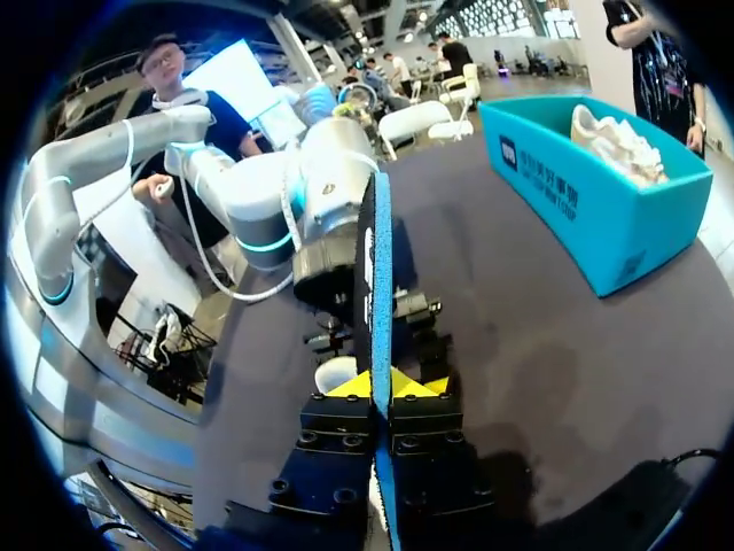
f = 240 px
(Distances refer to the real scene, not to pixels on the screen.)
spatial distance the spot at [520, 139] to the spot at [283, 439] = 51.2 cm.
distance camera to the spot at [335, 414] = 7.6 cm.
distance from camera to the spot at [520, 139] = 26.1 cm.
the spot at [469, 133] camera depth = 161.1 cm.
depth to the spot at [457, 262] = 31.4 cm.
the spot at [345, 91] range from camera = 221.4 cm.
nearer to lens (the spot at [490, 116] / the spot at [283, 439]) = The spot at [283, 439].
